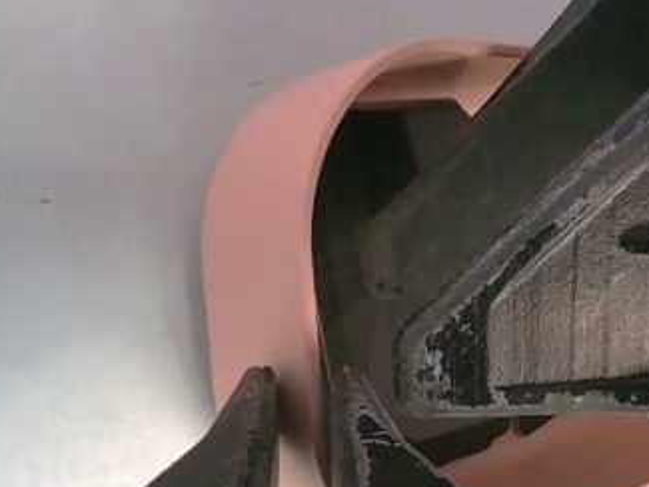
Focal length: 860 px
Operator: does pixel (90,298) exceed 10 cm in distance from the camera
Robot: yes
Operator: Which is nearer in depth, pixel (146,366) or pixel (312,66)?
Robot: When pixel (146,366) and pixel (312,66) are compared by distance to the camera, the closer is pixel (146,366).
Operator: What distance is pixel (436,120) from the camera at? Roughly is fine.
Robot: Along the camera's viewing axis, pixel (436,120) is 20 cm out.
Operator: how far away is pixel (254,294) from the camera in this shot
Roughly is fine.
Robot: Along the camera's viewing axis, pixel (254,294) is 15 cm out.
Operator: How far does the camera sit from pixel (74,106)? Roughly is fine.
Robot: As far as I can tell, pixel (74,106) is 16 cm from the camera.
